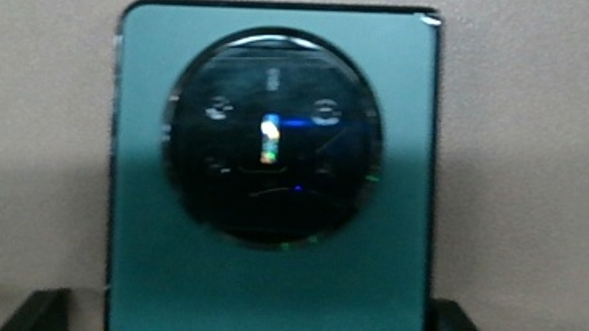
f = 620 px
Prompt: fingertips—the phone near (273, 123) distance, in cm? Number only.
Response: 7

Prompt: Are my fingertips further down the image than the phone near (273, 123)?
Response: yes

